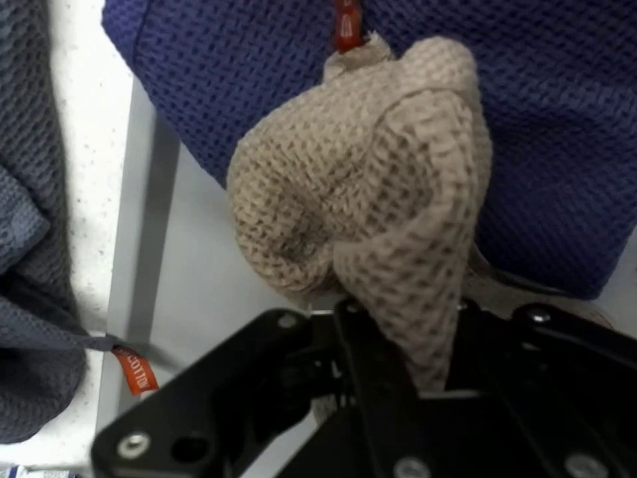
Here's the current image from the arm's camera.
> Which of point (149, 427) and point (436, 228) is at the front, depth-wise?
It's point (149, 427).
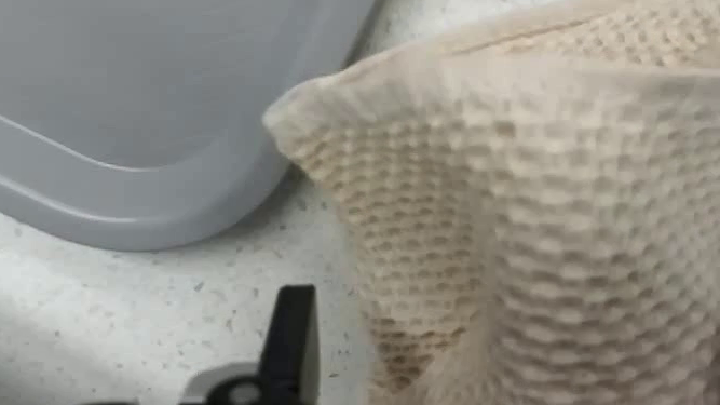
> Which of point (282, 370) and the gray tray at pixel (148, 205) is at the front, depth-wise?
It's point (282, 370).
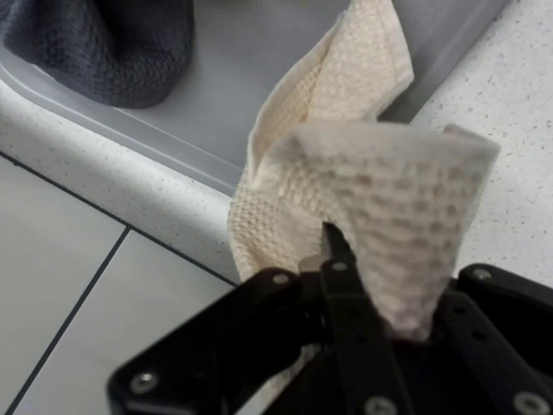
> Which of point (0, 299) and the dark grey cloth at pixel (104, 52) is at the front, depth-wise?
It's the dark grey cloth at pixel (104, 52).
